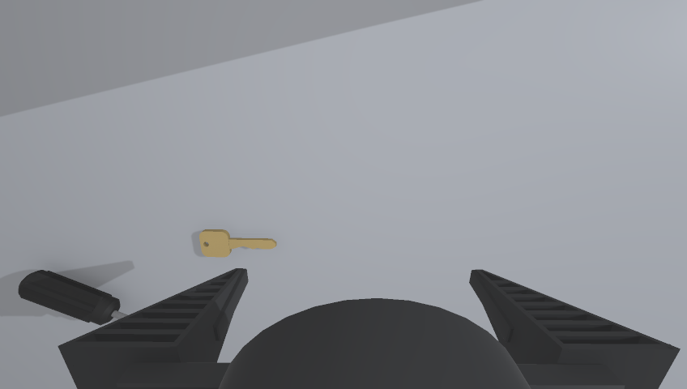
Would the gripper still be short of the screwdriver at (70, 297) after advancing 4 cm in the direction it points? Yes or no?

yes

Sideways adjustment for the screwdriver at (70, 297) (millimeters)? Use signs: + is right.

-204

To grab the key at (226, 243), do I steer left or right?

left

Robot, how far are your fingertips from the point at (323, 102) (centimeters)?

11.4

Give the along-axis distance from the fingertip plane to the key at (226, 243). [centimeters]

9.3

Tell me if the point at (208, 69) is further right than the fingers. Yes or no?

no

